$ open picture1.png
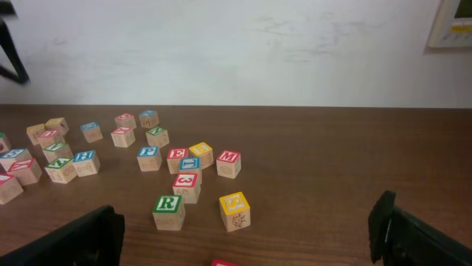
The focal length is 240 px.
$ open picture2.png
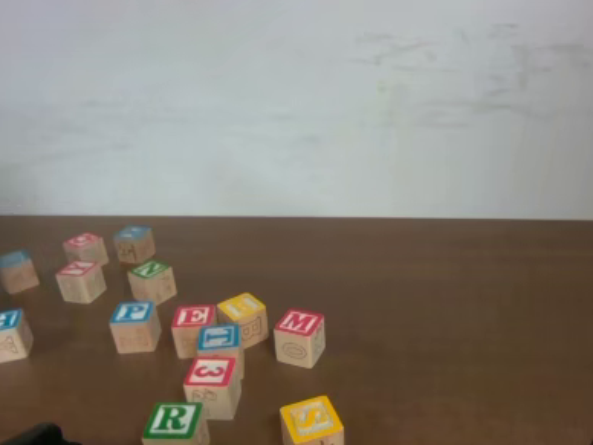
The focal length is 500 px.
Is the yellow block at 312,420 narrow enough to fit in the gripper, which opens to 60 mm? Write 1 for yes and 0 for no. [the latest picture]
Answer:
1
